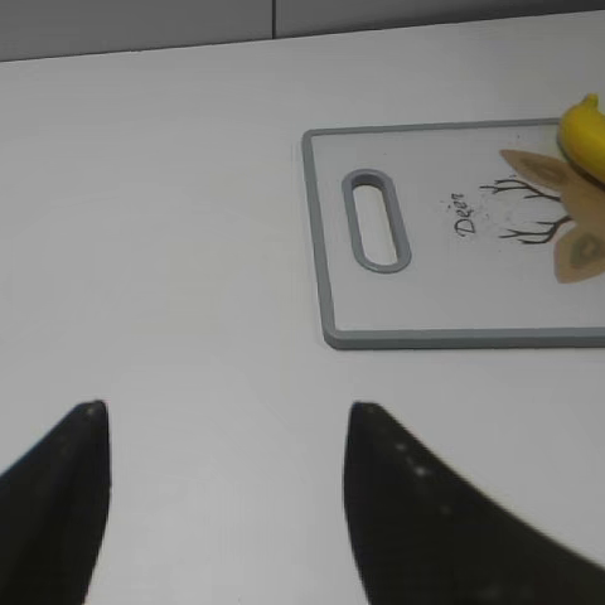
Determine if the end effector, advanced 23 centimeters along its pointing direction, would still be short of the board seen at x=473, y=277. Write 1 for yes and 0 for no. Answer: 1
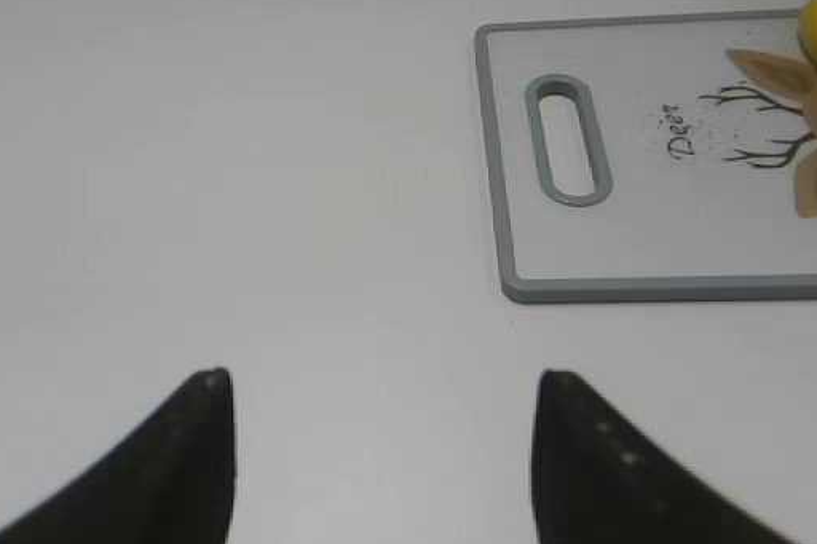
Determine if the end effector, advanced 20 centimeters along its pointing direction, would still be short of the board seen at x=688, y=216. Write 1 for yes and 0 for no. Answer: 1
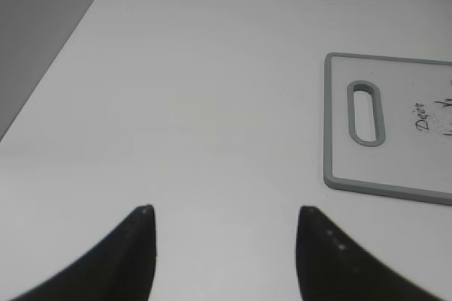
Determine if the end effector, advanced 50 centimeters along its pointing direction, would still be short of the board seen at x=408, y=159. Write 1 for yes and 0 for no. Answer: 0
